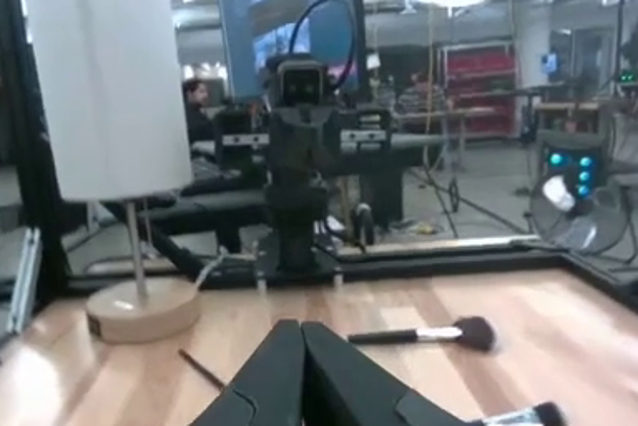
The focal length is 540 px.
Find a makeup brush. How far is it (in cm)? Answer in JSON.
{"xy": [469, 333], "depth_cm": 55.2}
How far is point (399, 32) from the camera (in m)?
4.394
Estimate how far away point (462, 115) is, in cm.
444.6
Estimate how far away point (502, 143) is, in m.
4.427
